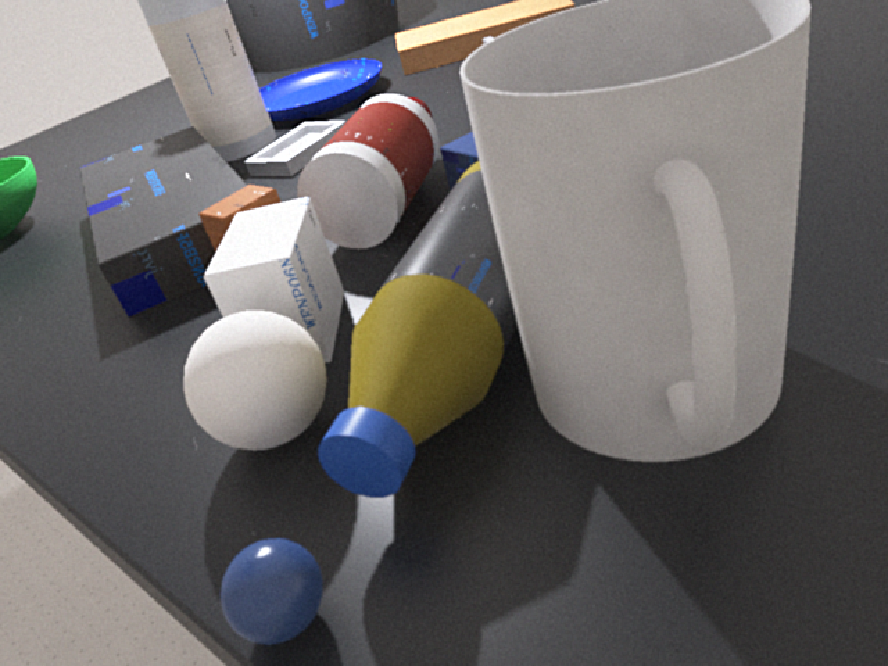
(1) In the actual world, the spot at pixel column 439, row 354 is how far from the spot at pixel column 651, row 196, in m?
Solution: 0.10
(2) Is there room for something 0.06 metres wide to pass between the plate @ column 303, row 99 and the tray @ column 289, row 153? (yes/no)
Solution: No.
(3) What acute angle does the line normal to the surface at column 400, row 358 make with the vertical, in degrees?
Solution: 29
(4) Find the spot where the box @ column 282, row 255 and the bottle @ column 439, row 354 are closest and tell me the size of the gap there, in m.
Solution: 0.04
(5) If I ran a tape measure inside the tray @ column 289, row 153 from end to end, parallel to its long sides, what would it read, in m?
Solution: 0.07
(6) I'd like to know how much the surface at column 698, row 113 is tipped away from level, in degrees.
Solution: 90
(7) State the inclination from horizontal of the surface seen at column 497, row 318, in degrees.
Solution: 77
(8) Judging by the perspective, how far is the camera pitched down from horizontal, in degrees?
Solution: 34
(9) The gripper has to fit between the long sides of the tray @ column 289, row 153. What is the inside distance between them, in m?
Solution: 0.04
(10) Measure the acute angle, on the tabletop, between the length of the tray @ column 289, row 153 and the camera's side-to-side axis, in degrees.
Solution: 60
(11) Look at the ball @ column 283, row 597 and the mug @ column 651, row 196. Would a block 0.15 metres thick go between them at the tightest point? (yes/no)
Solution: No.
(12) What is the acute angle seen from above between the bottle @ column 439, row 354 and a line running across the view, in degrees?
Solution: 70
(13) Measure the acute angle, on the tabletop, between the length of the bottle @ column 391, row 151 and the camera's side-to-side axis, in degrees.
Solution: 76
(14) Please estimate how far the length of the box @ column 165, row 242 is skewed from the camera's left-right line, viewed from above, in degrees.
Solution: 62
